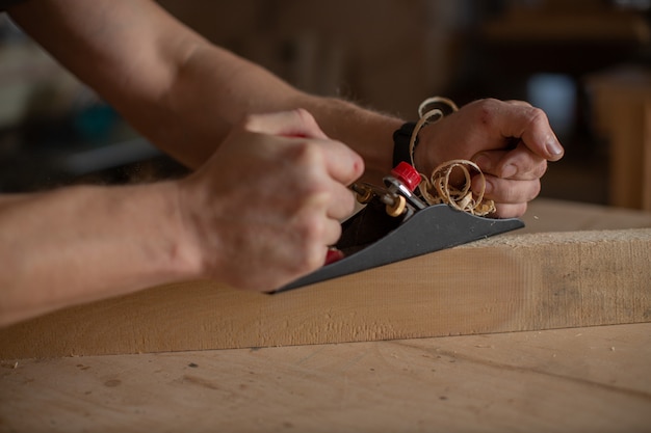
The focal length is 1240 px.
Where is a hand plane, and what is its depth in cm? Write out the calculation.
Pixel: (399, 227)
Endpoints: (272, 292), (518, 219)
Apparent size = sqrt((518 - 272)^2 + (292 - 219)^2) = 257 px
Actual size: about 16.0 cm
Distance = focal length * actual size / apparent size = 1240 * 16.0 / 257 = 77.2 cm
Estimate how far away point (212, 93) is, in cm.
96.1
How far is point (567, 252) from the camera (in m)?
0.810
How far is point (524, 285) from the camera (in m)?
0.814
